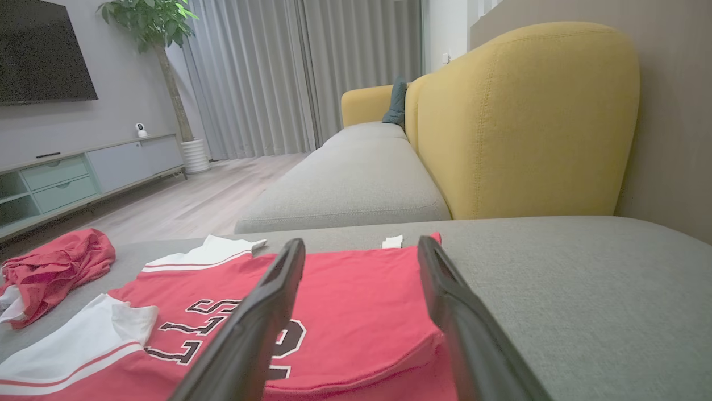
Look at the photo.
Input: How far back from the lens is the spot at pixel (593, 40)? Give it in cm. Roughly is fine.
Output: Estimated at 48 centimeters.
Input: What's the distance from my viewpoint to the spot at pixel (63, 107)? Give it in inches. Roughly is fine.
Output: Somewhere near 87 inches.
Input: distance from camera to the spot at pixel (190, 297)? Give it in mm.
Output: I'd estimate 324 millimeters.
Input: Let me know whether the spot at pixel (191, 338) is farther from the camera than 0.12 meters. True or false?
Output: true
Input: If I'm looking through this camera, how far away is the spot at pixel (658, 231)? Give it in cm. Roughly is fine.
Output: Roughly 38 centimeters from the viewpoint.
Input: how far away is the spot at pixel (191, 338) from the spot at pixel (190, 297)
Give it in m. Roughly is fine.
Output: Around 0.07 meters, point to point.
